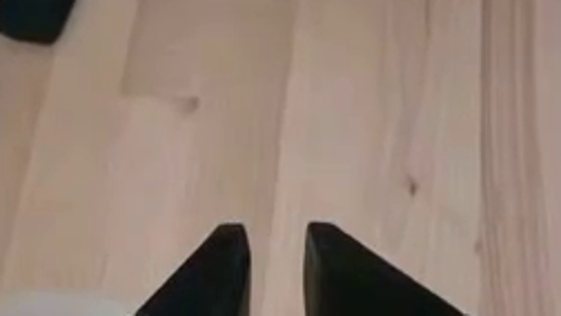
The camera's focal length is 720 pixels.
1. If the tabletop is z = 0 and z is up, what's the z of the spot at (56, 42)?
0.0 cm
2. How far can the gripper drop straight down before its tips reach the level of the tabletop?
22.9 cm
